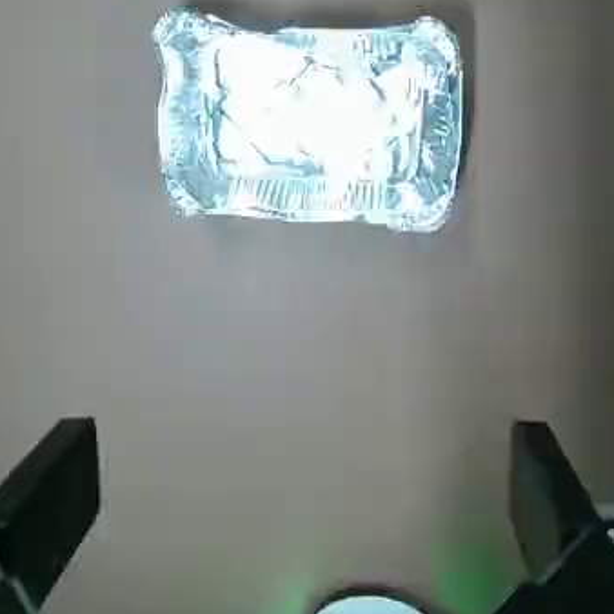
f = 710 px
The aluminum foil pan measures 14 centimetres across.
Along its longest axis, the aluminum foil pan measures 23 centimetres.
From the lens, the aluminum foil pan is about 56 centimetres away.
